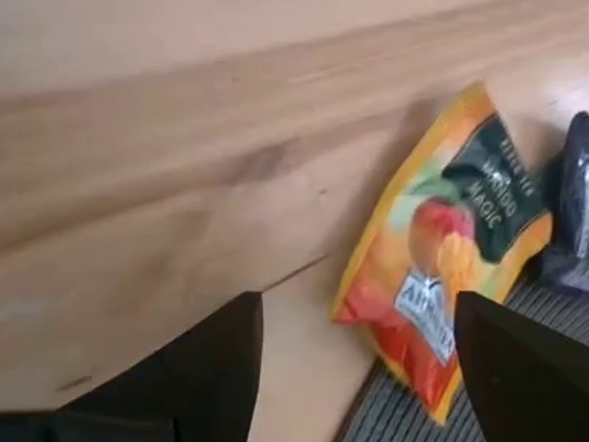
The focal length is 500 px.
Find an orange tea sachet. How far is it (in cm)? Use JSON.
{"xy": [459, 225], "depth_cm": 14.0}
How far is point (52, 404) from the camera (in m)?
0.090
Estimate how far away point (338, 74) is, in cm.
11.5
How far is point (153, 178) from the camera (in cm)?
9.4
